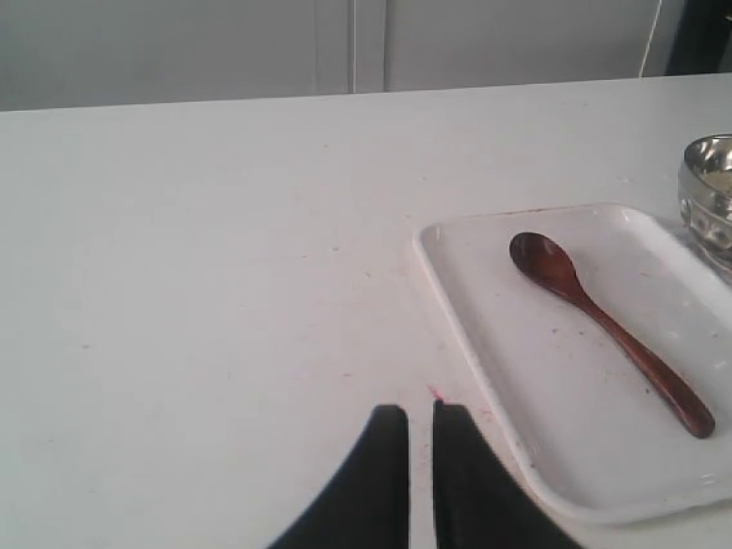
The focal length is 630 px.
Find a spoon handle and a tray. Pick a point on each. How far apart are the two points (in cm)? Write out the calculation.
Spoon handle: at (686, 405), depth: about 37.2 cm
Tray: at (602, 451), depth: about 35.1 cm
Gap in the image plane: about 5.9 cm
Depth gap = 37.2 - 35.1 = 2.1 cm
Straight-line distance = sqrt(gap in the image plane^2 + depth gap^2) = sqrt(5.9^2 + 2.1^2) = 6.3 cm
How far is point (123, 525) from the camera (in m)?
0.303
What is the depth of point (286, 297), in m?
0.443
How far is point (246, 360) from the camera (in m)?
0.392
